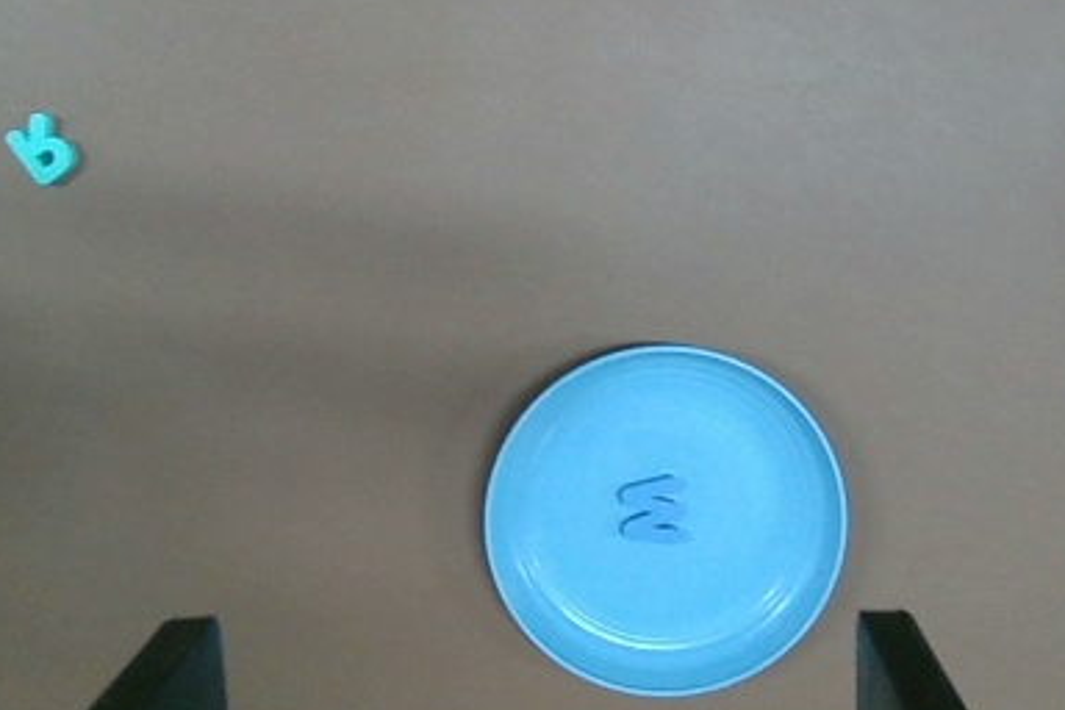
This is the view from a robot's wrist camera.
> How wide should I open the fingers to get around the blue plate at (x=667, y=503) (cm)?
The blue plate at (x=667, y=503) measures 19.8 cm across.
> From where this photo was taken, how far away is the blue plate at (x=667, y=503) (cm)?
The blue plate at (x=667, y=503) sits 60.0 cm from the camera.
